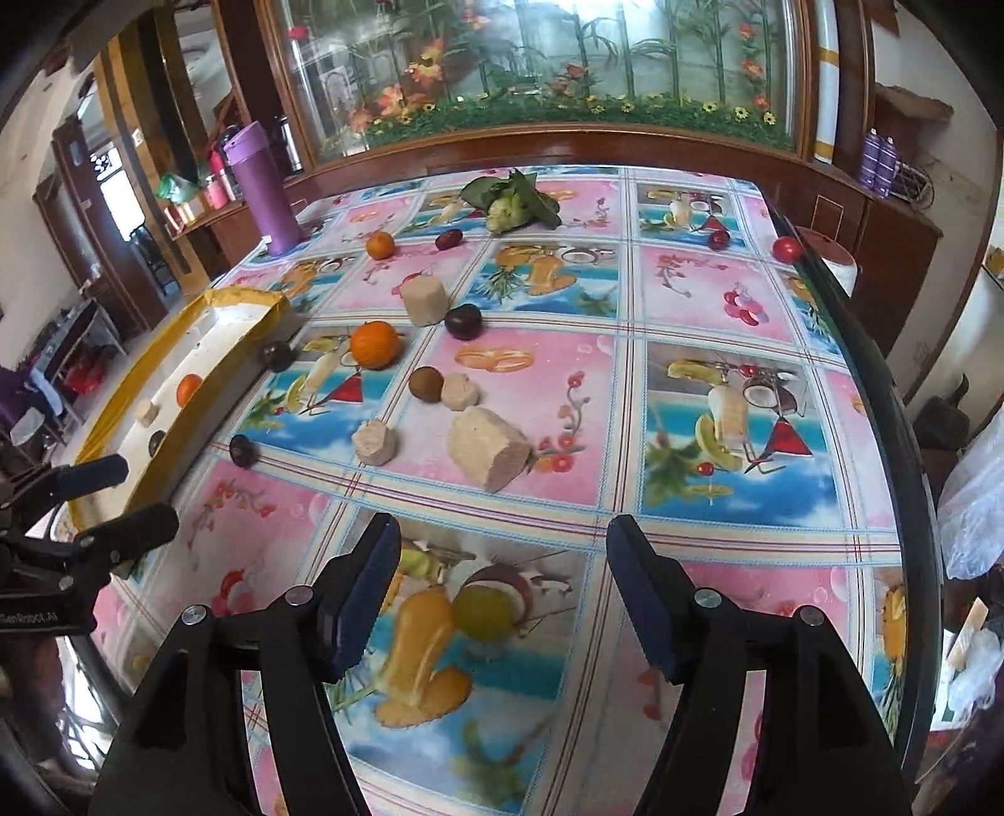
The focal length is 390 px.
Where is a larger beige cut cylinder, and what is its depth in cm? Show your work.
Location: (486, 445)
Edge pixels: (457, 417), (516, 476)
Span in the image = √((516 − 457)² + (476 − 417)²) = 83 px
Physical span ≈ 4.1 cm
Depth = focal length × physical span / span in the image = 390 × 4.1 / 83 = 19.3 cm
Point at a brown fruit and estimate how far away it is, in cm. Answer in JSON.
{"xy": [427, 381], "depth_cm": 22.5}
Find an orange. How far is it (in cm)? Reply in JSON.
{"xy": [374, 344], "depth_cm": 24.7}
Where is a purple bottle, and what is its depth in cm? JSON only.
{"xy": [249, 154], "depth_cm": 36.2}
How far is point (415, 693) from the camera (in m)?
0.13
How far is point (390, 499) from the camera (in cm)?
19.8
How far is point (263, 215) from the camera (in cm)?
44.0
